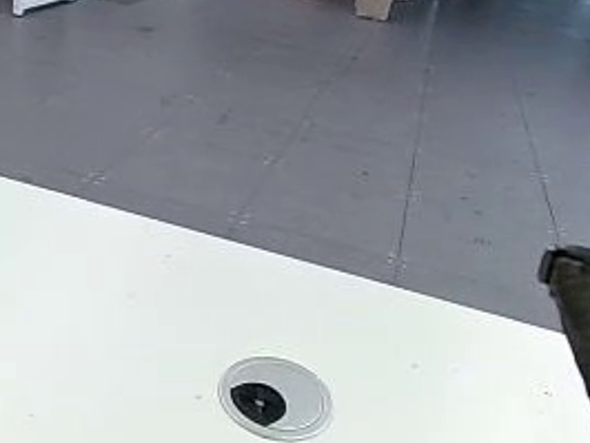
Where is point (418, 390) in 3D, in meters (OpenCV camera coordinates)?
(0.065, 0.091, 0.369)

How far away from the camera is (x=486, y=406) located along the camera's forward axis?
36.9 cm

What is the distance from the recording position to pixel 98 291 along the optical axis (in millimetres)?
387

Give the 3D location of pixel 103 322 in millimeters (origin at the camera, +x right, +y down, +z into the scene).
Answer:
(-107, 56, 364)

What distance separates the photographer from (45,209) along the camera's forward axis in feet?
1.49

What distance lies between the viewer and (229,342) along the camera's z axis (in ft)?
1.22

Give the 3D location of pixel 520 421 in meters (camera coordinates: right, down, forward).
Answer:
(0.115, 0.104, 0.363)

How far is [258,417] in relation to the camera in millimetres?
327

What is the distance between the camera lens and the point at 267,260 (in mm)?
450

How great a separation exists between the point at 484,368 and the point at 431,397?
4.7 centimetres

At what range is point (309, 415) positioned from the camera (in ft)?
1.10

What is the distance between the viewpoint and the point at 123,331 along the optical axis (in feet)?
1.19

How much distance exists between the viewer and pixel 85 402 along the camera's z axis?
1.025 feet
